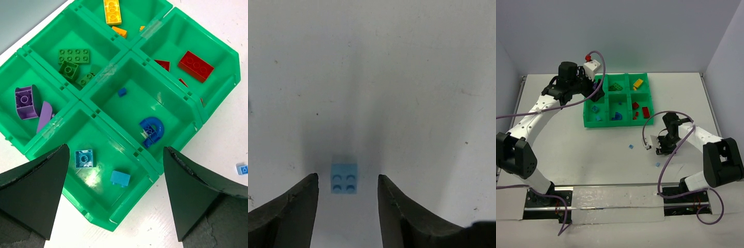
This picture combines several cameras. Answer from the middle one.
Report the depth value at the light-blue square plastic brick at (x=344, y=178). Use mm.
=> Approx. 147 mm.
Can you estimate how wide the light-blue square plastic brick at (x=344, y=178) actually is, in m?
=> Approx. 0.016 m.
